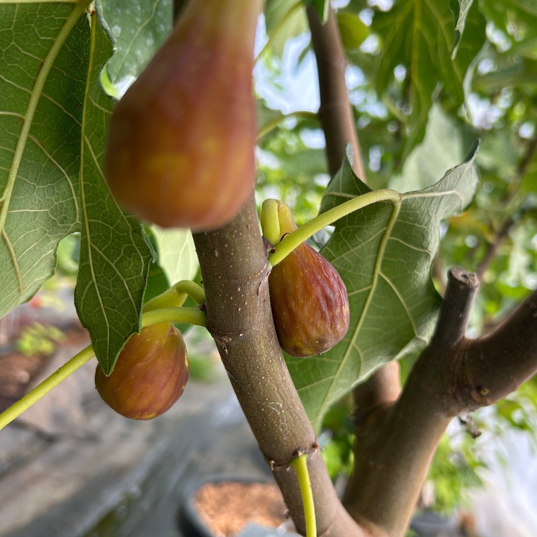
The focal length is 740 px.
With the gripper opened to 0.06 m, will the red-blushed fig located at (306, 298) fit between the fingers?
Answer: Yes
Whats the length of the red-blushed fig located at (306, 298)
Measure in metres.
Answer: 0.059
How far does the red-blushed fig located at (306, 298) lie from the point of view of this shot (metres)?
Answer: 0.280
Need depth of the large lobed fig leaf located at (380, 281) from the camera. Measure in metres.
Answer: 0.356
